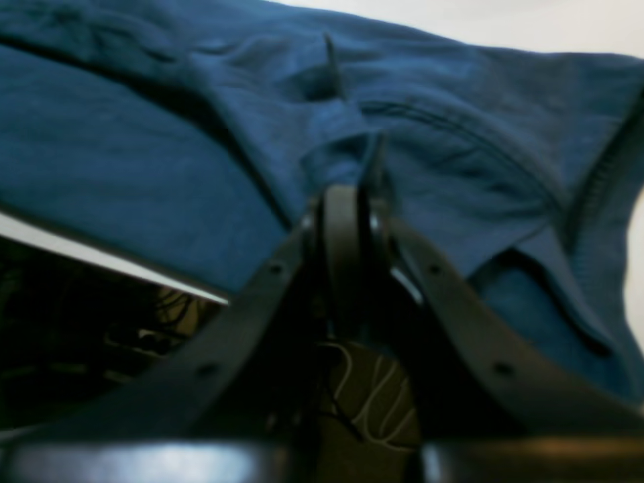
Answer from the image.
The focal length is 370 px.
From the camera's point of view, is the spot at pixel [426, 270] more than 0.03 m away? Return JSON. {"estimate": true}
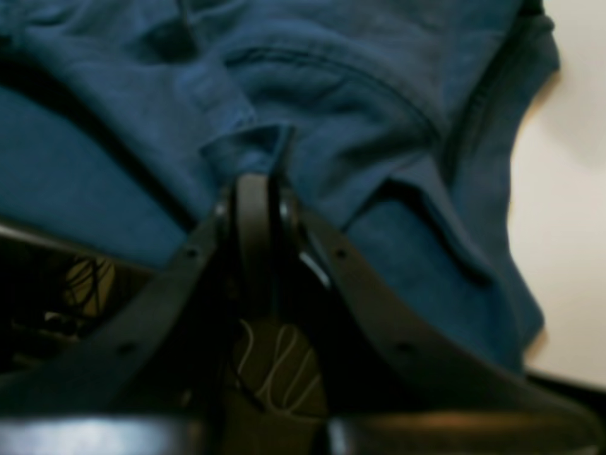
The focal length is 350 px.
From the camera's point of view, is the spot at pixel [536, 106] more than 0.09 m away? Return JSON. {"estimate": true}
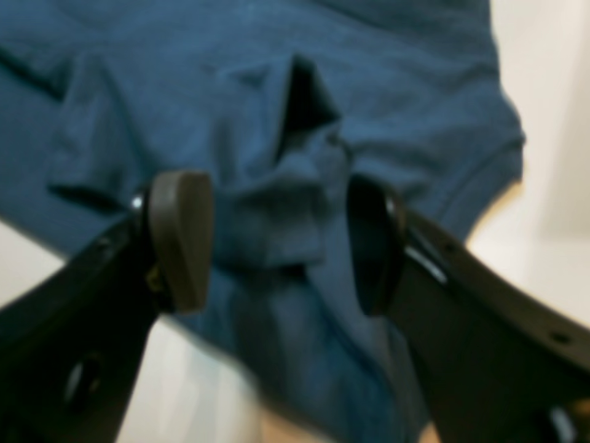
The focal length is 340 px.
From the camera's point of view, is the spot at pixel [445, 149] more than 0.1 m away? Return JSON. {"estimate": true}
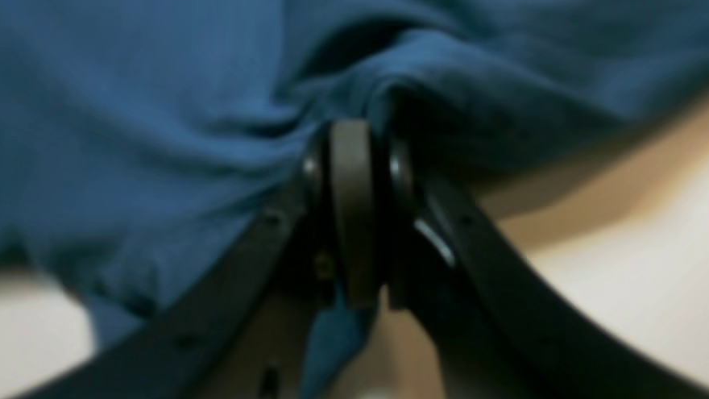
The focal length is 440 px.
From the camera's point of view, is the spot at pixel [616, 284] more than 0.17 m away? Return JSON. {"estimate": false}
